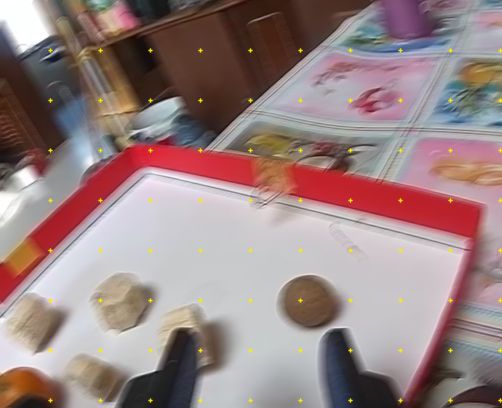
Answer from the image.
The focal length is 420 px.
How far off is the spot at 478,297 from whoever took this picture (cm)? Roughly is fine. 16 cm
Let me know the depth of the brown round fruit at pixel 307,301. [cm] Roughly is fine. 17 cm
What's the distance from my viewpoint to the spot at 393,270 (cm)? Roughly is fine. 19 cm
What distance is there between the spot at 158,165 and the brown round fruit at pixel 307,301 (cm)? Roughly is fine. 19 cm
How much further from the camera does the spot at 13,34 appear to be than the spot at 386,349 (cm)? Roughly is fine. 370 cm
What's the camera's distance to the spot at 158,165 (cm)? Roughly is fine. 32 cm
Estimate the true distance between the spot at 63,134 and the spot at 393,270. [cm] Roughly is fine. 373 cm
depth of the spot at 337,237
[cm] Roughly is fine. 22 cm
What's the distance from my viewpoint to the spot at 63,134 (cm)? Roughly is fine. 343 cm
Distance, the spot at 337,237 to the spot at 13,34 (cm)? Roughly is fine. 489 cm
